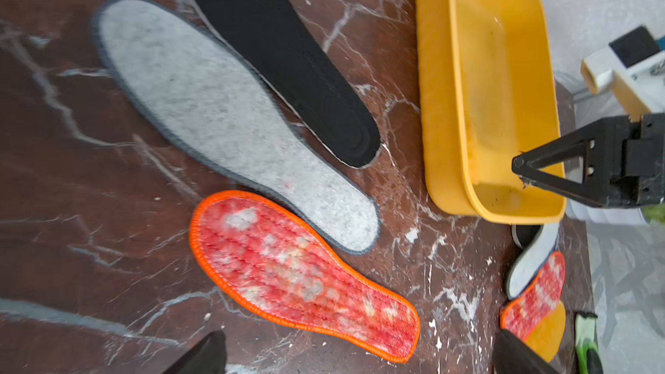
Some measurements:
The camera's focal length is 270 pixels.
1. does the gripper need to shift left to line up with the red-orange insole near [303, 274]
yep
2. what is distance of the red-orange insole near [303, 274] to the camera
8.8 inches
